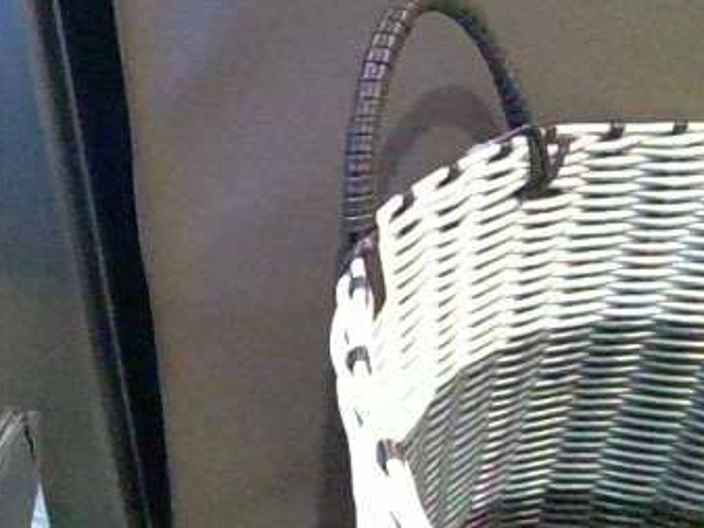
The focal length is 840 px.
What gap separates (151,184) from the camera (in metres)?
0.45

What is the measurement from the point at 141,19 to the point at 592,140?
0.750 ft

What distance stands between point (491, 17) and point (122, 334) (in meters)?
0.28

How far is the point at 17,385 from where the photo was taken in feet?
1.61

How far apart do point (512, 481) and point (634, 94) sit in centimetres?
25.3

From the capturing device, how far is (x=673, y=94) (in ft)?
1.40

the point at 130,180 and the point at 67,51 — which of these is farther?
the point at 130,180

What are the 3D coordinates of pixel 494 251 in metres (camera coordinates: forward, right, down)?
(0.415, 0.069, -0.006)

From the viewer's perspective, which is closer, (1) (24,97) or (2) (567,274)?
(1) (24,97)

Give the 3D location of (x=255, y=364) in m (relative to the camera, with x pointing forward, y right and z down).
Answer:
(0.520, -0.061, 0.062)

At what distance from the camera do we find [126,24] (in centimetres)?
39.9

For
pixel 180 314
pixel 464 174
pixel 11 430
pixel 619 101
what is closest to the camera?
pixel 11 430

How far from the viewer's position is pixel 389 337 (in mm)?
342

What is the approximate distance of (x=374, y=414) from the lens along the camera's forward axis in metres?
0.23

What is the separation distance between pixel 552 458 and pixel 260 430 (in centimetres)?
18.8

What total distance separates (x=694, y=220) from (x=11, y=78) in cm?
35.9

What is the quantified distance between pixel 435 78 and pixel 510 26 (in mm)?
45

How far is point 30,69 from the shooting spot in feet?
1.26

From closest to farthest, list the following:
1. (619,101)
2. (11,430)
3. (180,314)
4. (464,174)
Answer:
(11,430), (464,174), (619,101), (180,314)

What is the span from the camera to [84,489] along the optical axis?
542mm

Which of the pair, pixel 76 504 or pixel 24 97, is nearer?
pixel 24 97

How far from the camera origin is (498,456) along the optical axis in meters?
0.52

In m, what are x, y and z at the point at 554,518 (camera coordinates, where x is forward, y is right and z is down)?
(0.563, 0.132, 0.168)
